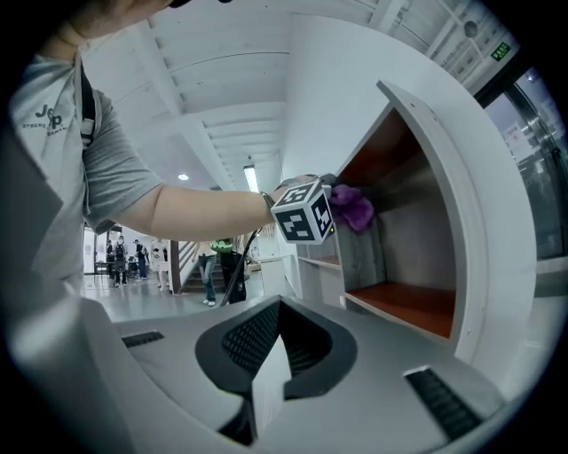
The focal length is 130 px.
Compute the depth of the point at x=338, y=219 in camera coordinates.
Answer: Roughly 31.4 centimetres.
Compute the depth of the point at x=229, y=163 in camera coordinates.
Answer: Roughly 235.8 centimetres.
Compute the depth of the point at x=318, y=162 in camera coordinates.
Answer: Roughly 69.0 centimetres.
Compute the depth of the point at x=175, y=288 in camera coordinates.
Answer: Roughly 252.3 centimetres.
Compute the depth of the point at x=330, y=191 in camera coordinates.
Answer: Roughly 24.6 centimetres.
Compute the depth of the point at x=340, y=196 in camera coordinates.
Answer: Roughly 24.5 centimetres.
